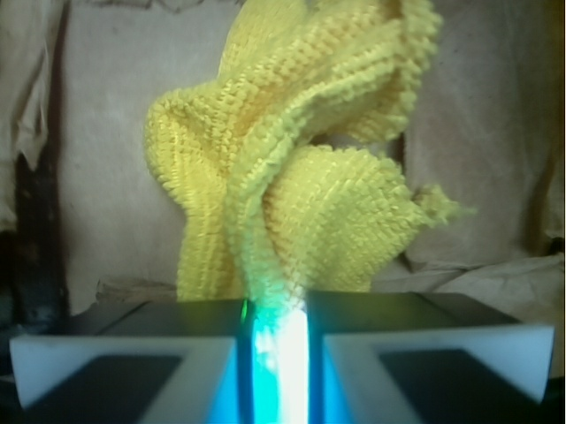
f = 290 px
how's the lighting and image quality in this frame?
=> dim and soft, with a bright cyan-white glare at the bottom
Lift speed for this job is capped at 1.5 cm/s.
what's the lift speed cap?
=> The lift speed cap is 1.5 cm/s.
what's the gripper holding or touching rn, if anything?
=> a yellow cloth
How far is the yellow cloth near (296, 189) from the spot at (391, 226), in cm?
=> 3.0 centimetres
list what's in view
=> yellow textured cloth, gripper jaws, brown cardboard or paper
